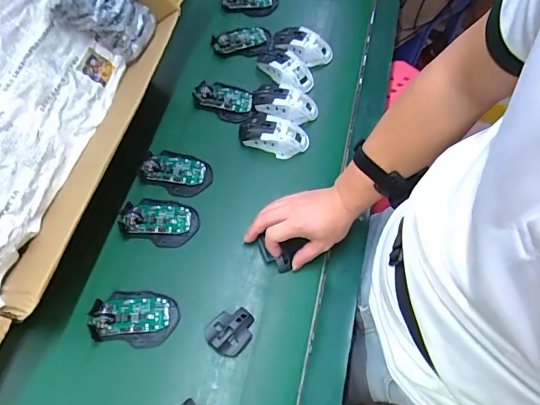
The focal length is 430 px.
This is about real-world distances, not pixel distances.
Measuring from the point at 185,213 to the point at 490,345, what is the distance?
0.449 meters

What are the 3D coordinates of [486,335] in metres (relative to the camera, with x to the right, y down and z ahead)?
(0.166, 0.102, 0.327)

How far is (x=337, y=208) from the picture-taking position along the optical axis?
57.1cm

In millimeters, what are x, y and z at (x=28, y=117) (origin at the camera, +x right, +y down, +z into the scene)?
(-323, -113, 569)

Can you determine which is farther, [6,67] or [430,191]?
[6,67]

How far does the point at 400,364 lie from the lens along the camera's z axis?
476 millimetres

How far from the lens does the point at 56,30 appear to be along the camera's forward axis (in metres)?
0.615

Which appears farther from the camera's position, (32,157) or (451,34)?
(451,34)

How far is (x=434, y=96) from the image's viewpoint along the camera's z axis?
46.3cm

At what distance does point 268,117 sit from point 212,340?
36.7 cm

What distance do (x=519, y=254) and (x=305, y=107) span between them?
503mm

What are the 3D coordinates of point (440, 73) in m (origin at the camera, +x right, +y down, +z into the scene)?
(0.180, -0.136, 0.449)

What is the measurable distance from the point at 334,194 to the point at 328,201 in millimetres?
14

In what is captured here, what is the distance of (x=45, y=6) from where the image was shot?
1.921 ft

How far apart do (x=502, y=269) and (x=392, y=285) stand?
0.559ft

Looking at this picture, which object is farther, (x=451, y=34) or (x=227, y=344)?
(x=451, y=34)

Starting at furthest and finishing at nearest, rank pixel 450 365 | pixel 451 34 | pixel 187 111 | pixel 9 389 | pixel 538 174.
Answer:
pixel 451 34, pixel 187 111, pixel 9 389, pixel 450 365, pixel 538 174

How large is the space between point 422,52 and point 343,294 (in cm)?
123.3

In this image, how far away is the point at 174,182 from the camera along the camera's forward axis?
68.0 cm

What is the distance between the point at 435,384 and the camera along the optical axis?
44.1 centimetres

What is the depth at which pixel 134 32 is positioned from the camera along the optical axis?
0.647 meters

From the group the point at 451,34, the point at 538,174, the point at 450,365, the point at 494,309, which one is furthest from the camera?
the point at 451,34

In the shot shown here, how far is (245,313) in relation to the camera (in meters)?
0.583
